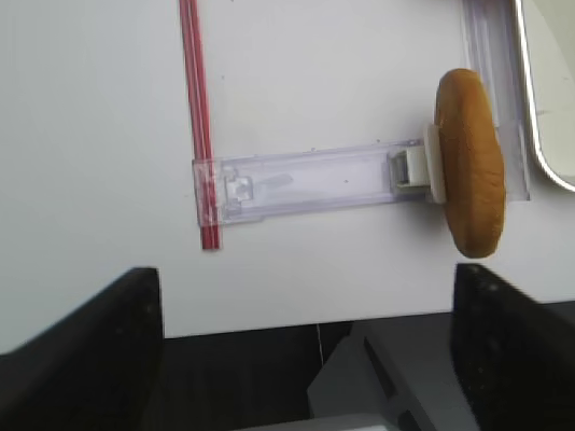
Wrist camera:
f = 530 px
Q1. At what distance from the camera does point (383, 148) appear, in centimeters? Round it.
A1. Around 31 centimeters

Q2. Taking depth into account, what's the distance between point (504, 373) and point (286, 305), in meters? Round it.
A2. Around 0.22 meters

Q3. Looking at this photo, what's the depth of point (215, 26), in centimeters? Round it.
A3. Around 31 centimeters

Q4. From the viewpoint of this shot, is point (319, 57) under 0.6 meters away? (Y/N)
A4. Y

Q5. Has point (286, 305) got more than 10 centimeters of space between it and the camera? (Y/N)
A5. Y

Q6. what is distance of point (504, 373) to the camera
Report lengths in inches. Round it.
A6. Around 4 inches

